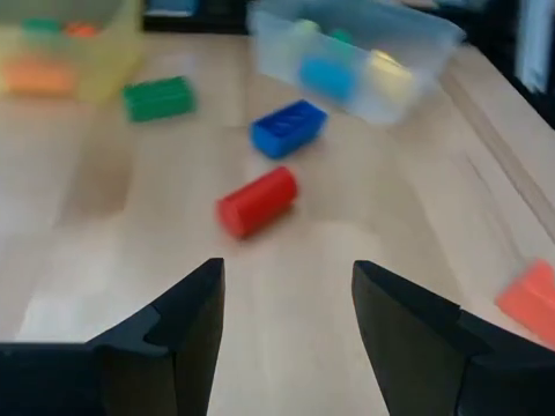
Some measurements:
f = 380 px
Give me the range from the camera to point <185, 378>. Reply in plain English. It's 2.6 in away.
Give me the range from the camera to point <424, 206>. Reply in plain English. It's 12.5 in away.
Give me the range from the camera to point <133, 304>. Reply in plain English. It's 8.8 in away.
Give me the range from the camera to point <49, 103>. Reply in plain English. It's 13.3 in away.
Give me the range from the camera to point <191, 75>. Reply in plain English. It's 15.7 in away.
